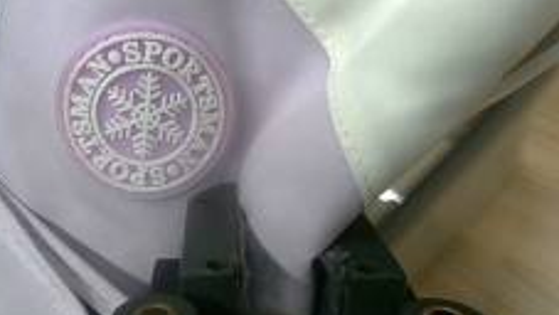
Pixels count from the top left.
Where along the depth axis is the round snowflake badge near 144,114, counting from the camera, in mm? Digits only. 87
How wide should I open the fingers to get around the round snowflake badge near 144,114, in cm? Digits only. 2.6
